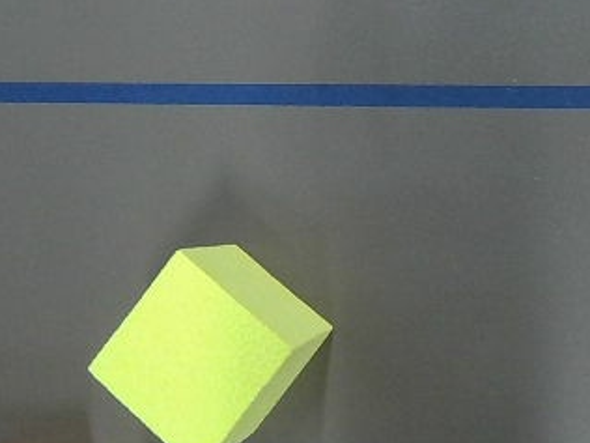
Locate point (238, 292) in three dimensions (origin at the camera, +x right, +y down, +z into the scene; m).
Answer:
(-0.022, 0.028, 0.349)

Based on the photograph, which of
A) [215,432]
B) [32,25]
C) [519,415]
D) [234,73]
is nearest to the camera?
[215,432]

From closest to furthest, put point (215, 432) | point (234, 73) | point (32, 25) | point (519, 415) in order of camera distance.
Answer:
point (215, 432) → point (519, 415) → point (234, 73) → point (32, 25)

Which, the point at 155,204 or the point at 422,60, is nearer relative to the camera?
the point at 422,60

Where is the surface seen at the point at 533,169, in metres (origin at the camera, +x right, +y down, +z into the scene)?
(0.104, -0.022, 0.368)

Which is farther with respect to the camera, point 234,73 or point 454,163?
point 234,73

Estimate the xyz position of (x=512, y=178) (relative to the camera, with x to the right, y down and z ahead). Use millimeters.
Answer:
(95, -18, 370)

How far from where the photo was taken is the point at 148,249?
1.371 ft

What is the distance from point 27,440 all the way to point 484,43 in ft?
0.93

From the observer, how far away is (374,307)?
38.8cm

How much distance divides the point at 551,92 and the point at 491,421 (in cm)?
14.5

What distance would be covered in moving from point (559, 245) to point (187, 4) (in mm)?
206

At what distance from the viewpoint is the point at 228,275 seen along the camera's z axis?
36.1 cm

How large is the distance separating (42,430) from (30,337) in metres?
0.04

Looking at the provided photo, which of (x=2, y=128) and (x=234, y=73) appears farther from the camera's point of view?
(x=2, y=128)

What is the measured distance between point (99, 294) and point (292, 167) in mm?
111

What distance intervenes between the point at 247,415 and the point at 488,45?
0.611ft

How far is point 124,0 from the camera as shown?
42.1 centimetres

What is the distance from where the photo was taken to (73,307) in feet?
1.41

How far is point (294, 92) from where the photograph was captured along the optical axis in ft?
1.30

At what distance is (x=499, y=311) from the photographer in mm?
373

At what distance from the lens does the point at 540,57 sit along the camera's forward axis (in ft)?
1.20

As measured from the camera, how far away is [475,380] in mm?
376
